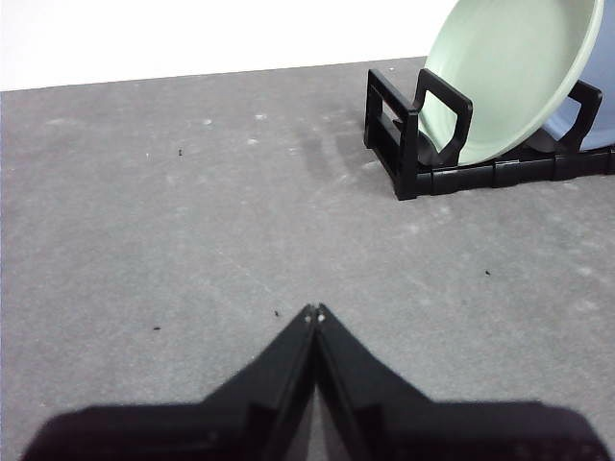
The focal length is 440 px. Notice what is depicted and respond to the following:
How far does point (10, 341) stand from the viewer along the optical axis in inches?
10.19

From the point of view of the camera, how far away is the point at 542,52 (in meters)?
0.347

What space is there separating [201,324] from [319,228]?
0.123 meters

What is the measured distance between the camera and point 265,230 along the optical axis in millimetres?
344

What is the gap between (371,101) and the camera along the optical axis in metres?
0.438

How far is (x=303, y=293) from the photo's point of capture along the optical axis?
28.7 cm

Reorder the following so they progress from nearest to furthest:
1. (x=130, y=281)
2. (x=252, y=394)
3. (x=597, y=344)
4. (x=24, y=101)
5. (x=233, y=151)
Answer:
1. (x=252, y=394)
2. (x=597, y=344)
3. (x=130, y=281)
4. (x=233, y=151)
5. (x=24, y=101)

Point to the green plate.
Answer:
(509, 77)

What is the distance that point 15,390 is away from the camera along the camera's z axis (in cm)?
23.2

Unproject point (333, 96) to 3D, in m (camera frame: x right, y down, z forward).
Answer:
(0.026, -0.183, 0.593)

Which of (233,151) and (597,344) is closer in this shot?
(597,344)

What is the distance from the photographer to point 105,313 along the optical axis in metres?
0.275

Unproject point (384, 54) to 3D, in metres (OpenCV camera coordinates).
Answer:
(0.118, -0.299, 0.739)

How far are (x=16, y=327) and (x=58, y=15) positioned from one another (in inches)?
20.89

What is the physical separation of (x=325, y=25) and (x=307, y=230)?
1.566 ft

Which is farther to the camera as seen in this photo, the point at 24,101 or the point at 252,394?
the point at 24,101

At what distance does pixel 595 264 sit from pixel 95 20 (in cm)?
68.3

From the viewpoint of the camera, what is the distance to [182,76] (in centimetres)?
68.3
